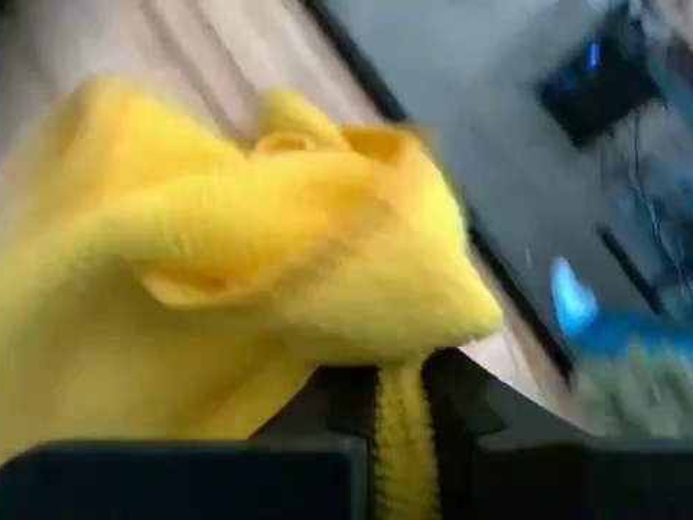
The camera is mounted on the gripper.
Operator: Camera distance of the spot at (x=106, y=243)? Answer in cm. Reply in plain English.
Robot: I'd estimate 8.4 cm.
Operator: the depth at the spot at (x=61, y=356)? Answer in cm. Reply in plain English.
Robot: Approximately 9.1 cm.
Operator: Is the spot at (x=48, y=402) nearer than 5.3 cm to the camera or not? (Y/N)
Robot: N
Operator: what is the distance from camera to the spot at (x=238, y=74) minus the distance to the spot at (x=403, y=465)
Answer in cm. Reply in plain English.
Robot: Approximately 37.0 cm.
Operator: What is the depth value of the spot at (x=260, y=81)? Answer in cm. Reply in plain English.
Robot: Close to 45.2 cm.
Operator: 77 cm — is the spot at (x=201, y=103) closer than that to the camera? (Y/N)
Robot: Y
